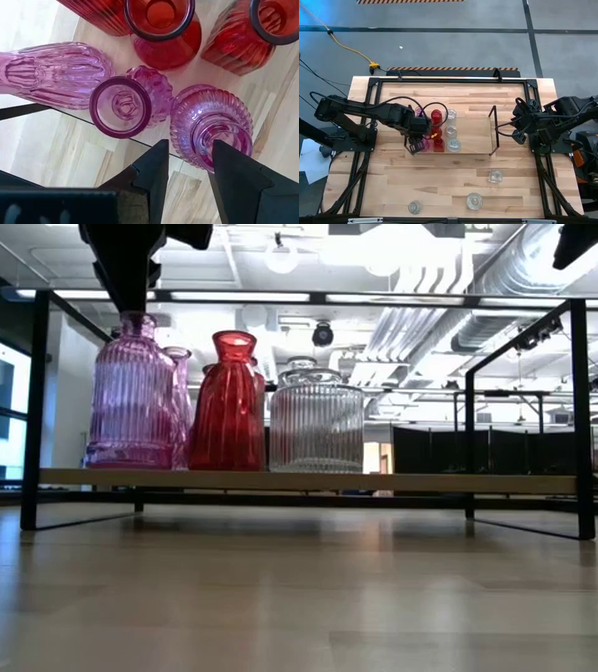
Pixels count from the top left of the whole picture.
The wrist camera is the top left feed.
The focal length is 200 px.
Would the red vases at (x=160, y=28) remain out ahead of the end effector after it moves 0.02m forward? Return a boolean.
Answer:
True
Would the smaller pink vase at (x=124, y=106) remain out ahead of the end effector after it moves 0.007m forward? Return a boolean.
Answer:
True
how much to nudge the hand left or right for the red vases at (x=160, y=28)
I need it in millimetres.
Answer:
left by 19
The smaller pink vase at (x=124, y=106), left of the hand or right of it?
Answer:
left
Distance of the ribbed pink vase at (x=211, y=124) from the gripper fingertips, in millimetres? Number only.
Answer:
16
